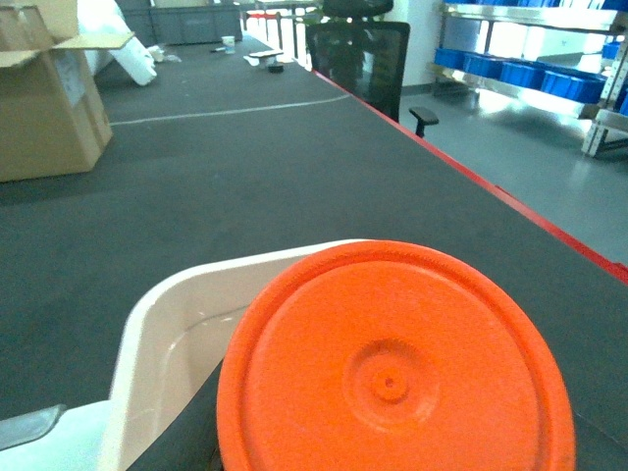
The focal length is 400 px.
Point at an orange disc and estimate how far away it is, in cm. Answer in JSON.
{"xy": [380, 357], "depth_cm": 6.6}
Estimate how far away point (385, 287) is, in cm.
6.6
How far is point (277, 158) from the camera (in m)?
0.928
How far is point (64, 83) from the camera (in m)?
0.792
